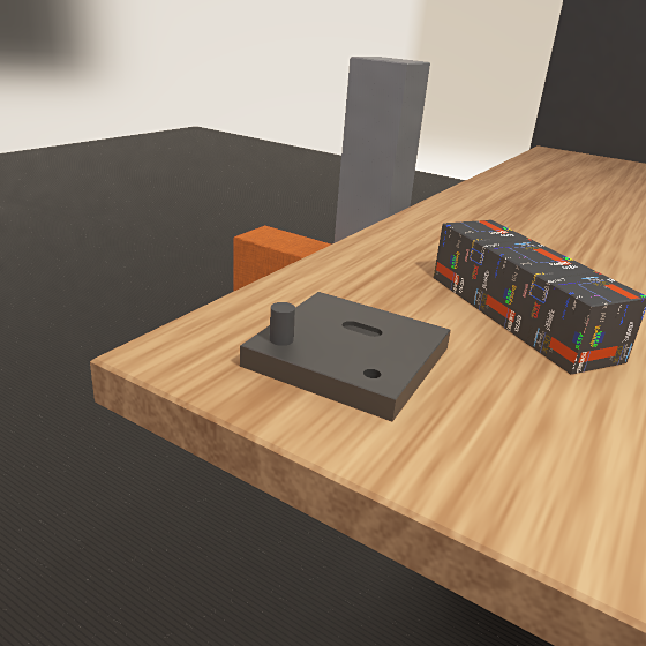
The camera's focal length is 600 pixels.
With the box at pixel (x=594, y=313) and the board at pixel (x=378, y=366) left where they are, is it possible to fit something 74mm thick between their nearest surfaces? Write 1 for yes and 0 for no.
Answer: 0
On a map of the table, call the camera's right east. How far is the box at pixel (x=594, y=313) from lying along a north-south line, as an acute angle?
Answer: 26°.
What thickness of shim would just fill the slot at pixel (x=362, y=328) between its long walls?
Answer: 11mm.
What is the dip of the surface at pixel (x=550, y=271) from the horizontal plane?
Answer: 0°.
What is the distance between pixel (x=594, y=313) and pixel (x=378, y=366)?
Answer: 123mm.
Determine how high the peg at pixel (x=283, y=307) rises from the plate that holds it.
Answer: 20mm.
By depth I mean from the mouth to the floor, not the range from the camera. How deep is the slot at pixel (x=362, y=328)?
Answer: 3mm.
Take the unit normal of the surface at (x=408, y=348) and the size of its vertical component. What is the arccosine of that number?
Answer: 0°.
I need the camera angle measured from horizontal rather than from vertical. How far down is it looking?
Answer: 27°.
